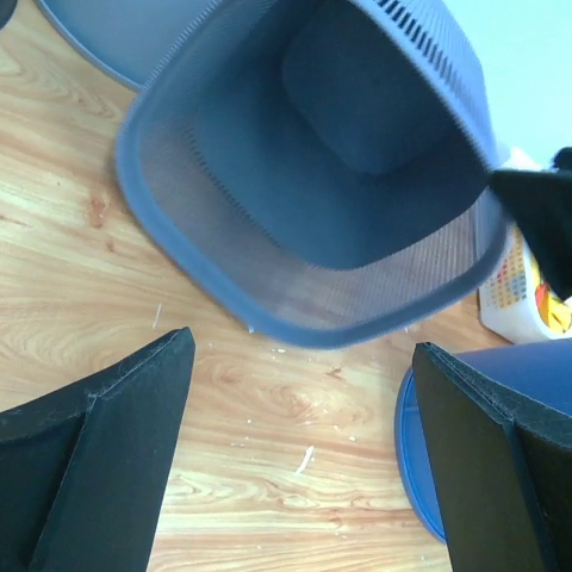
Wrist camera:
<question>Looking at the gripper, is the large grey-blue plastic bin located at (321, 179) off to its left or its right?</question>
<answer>right</answer>
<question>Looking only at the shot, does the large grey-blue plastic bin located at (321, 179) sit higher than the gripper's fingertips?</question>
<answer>yes</answer>
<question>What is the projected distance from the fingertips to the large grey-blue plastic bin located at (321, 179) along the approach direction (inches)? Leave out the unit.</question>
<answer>12.0</answer>
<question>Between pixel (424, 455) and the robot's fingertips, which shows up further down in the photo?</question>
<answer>pixel (424, 455)</answer>
